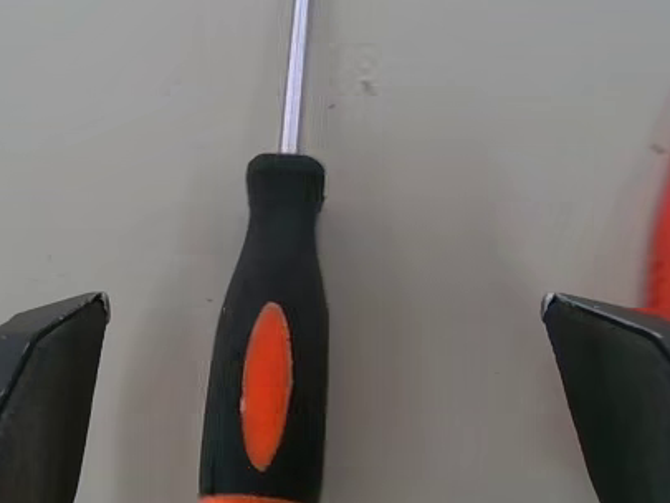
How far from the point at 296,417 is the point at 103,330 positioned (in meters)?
0.040

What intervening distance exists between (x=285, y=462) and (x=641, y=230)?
102 mm

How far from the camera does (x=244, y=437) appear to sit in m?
0.118

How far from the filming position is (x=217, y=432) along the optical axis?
0.396ft

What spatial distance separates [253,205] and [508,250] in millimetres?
60

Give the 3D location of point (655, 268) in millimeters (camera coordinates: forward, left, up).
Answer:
(152, -71, -4)

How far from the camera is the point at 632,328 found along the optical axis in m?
0.083

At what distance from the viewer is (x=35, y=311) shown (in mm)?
85

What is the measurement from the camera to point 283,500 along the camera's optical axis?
115 millimetres

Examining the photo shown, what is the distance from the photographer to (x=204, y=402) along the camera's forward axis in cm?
14.0

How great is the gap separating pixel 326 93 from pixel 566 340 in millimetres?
96

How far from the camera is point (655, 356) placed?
78mm

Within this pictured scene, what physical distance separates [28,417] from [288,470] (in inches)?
2.38

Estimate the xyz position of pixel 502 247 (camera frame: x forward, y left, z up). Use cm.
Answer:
(15.7, -3.8, 0.1)

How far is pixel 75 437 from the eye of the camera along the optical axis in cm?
8.2

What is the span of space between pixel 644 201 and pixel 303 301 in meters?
0.090

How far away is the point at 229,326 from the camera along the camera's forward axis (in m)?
0.130

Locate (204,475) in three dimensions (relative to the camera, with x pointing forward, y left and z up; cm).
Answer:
(12.0, 2.5, -4.2)
